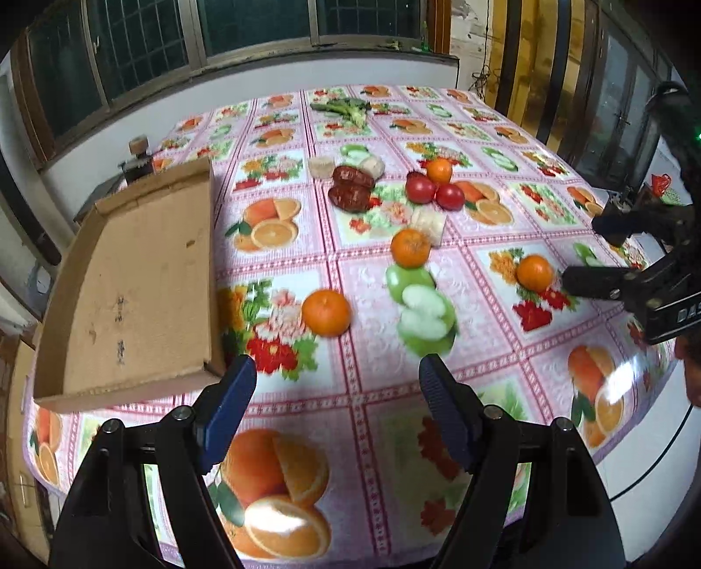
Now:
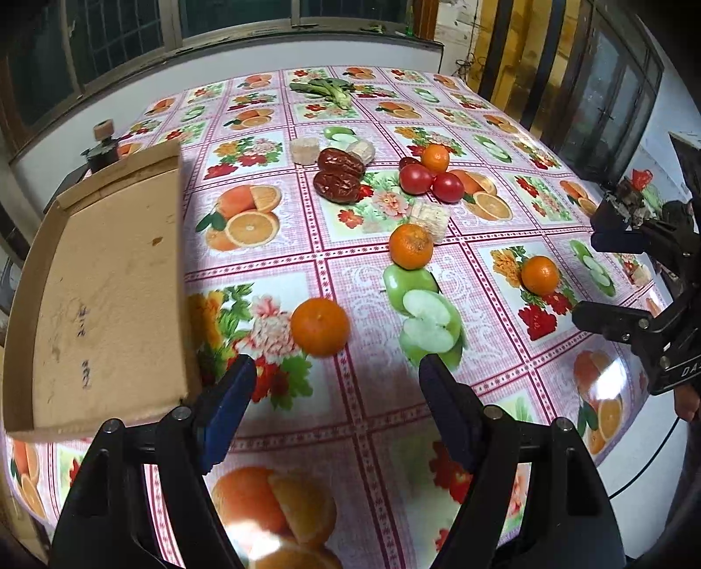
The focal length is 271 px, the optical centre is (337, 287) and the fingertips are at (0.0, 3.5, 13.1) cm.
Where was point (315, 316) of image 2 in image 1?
[322, 303]
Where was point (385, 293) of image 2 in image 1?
[386, 288]
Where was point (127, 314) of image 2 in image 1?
[160, 304]
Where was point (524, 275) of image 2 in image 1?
[519, 273]
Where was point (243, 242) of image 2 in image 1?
[266, 245]
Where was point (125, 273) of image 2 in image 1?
[159, 270]
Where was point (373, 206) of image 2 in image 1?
[381, 214]
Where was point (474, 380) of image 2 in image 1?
[464, 364]
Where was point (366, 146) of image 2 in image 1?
[376, 162]
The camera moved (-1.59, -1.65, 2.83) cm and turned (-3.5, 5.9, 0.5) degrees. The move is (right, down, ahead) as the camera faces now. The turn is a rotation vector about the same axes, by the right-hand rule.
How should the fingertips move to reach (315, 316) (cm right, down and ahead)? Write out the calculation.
Same point in image 1: (322, 303)
Lens distortion: small
Corrected for the turn = (322, 303) rotated by (3.5, -5.9, -0.5) degrees = (294, 287)
Disparity in y = 287 - 316 = -29 px
Pixels from centre = 287 - 287 = 0 px
Depth = (focal length * move down - pixels from centre * move ahead) / disparity = (271 * (-1.65) - 0 * 2.83) / (-29) = (-447.15 - 0) / (-29) = -447.15 / (-29) = 15.4 cm
Right of the camera = (x - centre x) * depth / focal length = (315 - 337) * 15.4 / 271 = -1.3 cm
Down from the camera = (y - centre y) * depth / focal length = (316 - 287) * 15.4 / 271 = 1.6 cm
Offset = (right, down, depth) - fingertips = (-1.3, 1.6, 15.4) - (0.0, 3.5, 13.1) = (-1.3, -1.9, 2.3) cm
Is that point where the fingertips would close? no
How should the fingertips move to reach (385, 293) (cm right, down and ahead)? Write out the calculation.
Same point in image 1: (386, 288)
Lens distortion: small
Corrected for the turn = (386, 288) rotated by (3.5, -5.9, -0.5) degrees = (358, 271)
Disparity in x = 358 - 385 = -27 px
Pixels from centre = 358 - 337 = 21 px
Depth = (focal length * move right - pixels from centre * move ahead) / disparity = (271 * (-1.59) - 21 * 2.83) / (-27) = (-430.89 - 59.43) / (-27) = -490.32 / (-27) = 18.2 cm
Right of the camera = (x - centre x) * depth / focal length = (385 - 337) * 18.2 / 271 = 3.2 cm
Down from the camera = (y - centre y) * depth / focal length = (293 - 287) * 18.2 / 271 = 0.4 cm
Offset = (right, down, depth) - fingertips = (3.2, 0.4, 18.2) - (0.0, 3.5, 13.1) = (3.2, -3.1, 5.1) cm
Is that point where the fingertips would close? no
